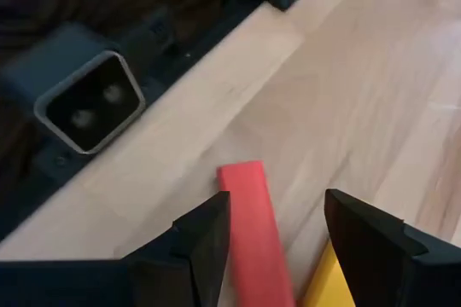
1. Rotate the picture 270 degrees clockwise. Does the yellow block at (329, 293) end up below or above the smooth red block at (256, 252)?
Above.
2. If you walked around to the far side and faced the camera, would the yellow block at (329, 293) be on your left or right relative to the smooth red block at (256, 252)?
Left.
